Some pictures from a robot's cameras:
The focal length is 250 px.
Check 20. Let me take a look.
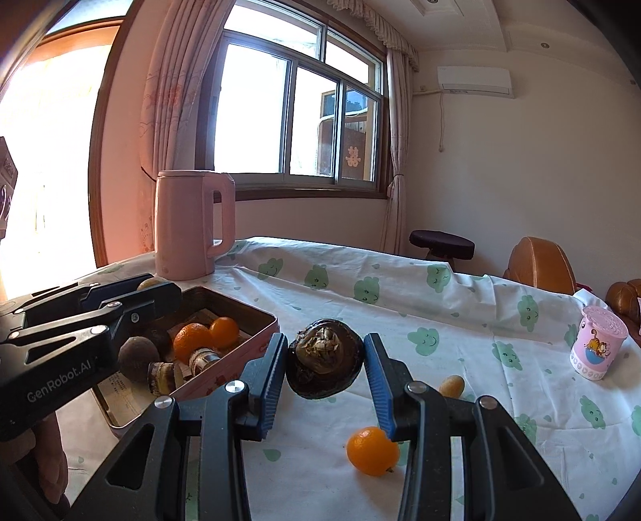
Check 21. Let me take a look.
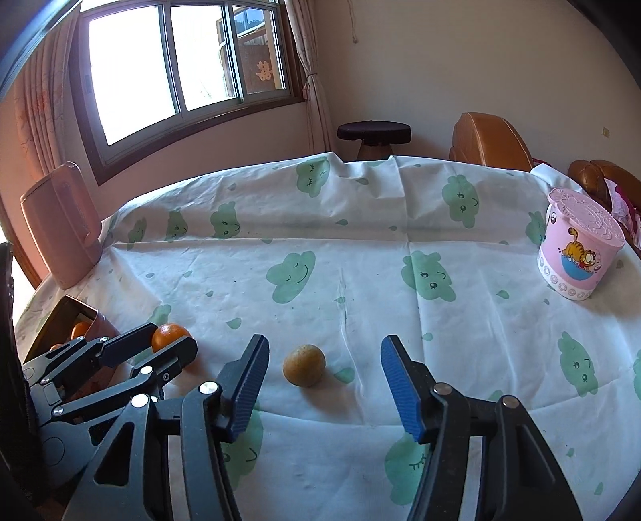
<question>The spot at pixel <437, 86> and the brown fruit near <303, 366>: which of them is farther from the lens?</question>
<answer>the spot at pixel <437, 86></answer>
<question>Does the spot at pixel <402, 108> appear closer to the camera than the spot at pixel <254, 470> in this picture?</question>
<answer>no</answer>
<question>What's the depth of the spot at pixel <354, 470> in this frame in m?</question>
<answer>approx. 0.10 m</answer>
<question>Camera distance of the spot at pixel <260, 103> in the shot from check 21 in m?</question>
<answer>approx. 1.42 m</answer>
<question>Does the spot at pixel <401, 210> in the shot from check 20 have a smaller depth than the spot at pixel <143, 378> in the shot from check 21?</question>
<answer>no</answer>
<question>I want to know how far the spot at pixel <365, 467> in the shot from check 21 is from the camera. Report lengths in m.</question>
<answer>approx. 0.10 m</answer>
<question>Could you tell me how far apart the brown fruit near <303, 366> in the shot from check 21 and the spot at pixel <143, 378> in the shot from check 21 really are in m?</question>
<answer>approx. 0.09 m</answer>
